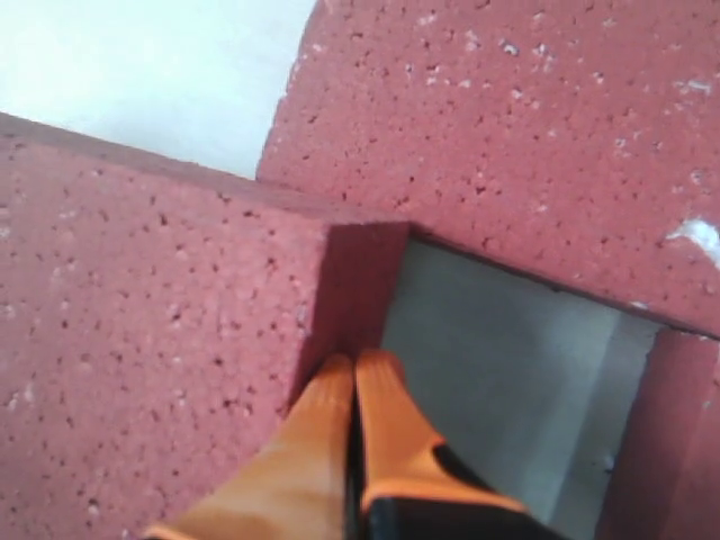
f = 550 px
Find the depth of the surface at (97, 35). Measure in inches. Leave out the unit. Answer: 8.7
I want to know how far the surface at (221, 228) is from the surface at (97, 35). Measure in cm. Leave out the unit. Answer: 15.9
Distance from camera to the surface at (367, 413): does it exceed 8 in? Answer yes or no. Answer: no
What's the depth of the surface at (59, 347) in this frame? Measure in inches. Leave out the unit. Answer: 4.6
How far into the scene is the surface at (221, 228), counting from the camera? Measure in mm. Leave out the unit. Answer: 107
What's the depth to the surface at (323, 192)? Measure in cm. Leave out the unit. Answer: 15.4
